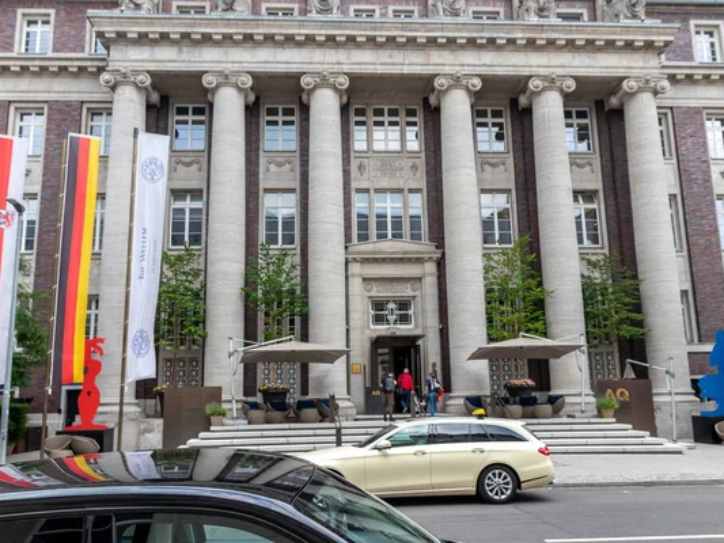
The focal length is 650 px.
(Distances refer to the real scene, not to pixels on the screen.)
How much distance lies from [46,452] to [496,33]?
23.3 metres

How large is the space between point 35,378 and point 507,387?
18920 mm

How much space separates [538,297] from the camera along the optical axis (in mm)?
26993

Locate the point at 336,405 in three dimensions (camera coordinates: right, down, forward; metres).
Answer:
(-0.95, 4.95, 24.03)

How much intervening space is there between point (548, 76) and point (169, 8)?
17.6 m

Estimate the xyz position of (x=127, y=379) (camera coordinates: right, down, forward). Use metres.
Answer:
(-6.36, 2.92, 17.61)

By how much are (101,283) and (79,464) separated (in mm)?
24422

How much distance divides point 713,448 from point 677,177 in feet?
46.2

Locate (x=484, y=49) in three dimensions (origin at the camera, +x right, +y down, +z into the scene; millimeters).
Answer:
(5350, -9718, 28421)

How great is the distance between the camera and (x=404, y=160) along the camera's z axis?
97.6ft

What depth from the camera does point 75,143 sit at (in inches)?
712

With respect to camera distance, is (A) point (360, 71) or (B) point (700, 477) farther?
(A) point (360, 71)

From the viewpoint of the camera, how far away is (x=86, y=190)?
18.2m

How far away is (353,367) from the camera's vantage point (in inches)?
1058

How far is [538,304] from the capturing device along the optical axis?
2826cm

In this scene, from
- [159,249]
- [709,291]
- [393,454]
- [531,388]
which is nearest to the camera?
[393,454]

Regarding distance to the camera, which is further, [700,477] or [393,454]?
[700,477]

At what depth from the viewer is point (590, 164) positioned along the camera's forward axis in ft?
99.4

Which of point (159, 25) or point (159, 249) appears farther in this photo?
point (159, 25)

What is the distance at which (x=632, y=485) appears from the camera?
554 inches

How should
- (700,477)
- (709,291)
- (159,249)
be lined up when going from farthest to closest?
(709,291)
(159,249)
(700,477)

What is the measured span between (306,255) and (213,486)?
85.4ft

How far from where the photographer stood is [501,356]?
23234 millimetres
